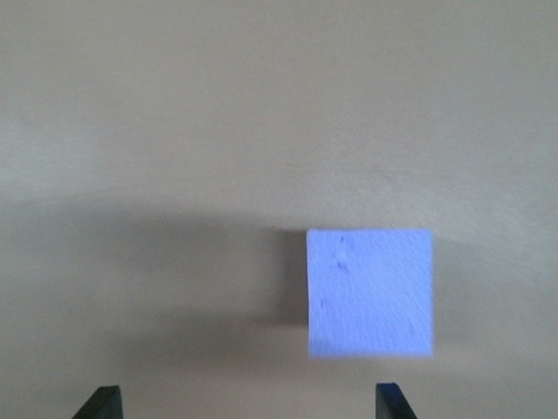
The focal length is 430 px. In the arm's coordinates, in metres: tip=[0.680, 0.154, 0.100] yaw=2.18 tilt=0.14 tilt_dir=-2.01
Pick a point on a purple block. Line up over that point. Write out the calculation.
Purple block: at (369, 275)
Spot straight below the gripper: (272, 330)
Error right in the image ≈ 0.051 m
Error up in the image ≈ 0.040 m
Image right, in the arm's axes = (cos(yaw), sin(yaw)) = (cos(2.18), sin(2.18)) = (-0.572, 0.820)
Image up, in the arm's axes = (-sin(yaw), cos(yaw)) = (-0.820, -0.572)
Move = error right * image right + error up * image up = 0.051 * (-0.572, 0.820) + 0.040 * (-0.820, -0.572) = (-0.062, 0.019) m
New position = tip + move = (0.680, 0.154) + (-0.062, 0.019) = (0.618, 0.173) m
Length of the move = sqrt((-0.062)^2 + 0.019^2) = 0.065 m
Lined up before moving (within 0.02 m)? 0.065 >= 0.02, so no
